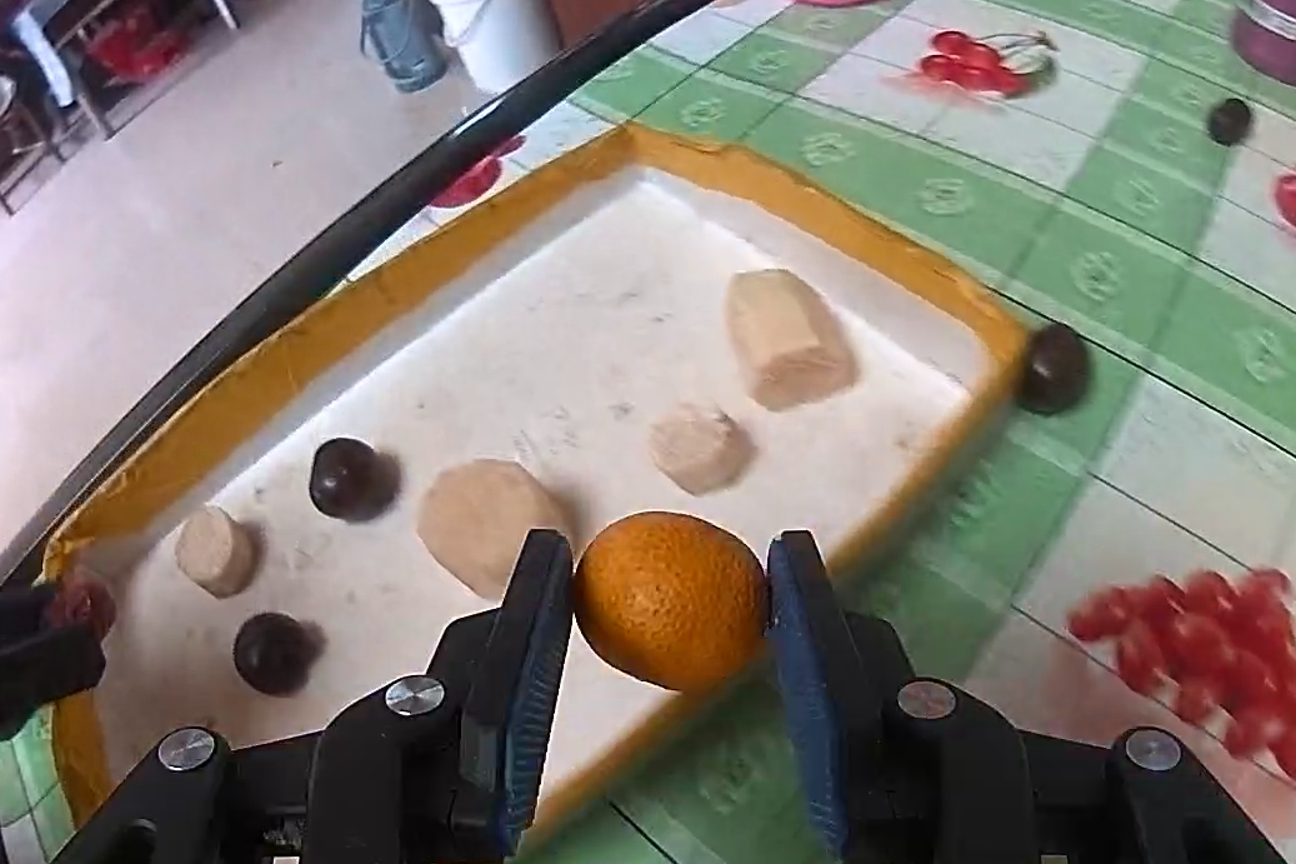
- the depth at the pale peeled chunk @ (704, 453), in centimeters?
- Estimated at 21.3 cm.
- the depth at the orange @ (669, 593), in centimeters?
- Estimated at 10.8 cm.
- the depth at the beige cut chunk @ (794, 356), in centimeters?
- Estimated at 21.7 cm.
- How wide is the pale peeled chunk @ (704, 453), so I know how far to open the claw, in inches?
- It's about 1.1 in across.
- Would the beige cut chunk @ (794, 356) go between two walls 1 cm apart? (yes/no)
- No.
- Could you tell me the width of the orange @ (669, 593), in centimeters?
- Around 3.0 cm, I'd say.
